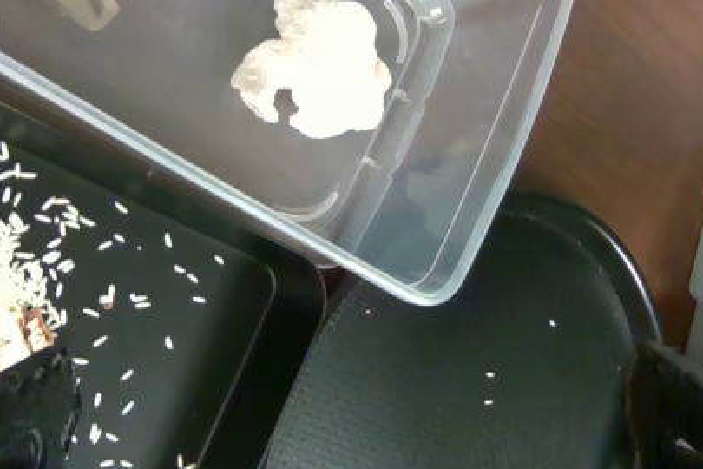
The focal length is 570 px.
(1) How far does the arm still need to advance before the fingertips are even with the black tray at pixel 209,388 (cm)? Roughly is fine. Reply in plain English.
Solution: Only counting the approach direction, the black tray at pixel 209,388 is forward of the fingertip plane by 14 cm.
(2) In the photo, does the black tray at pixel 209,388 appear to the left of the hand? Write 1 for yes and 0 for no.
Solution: 1
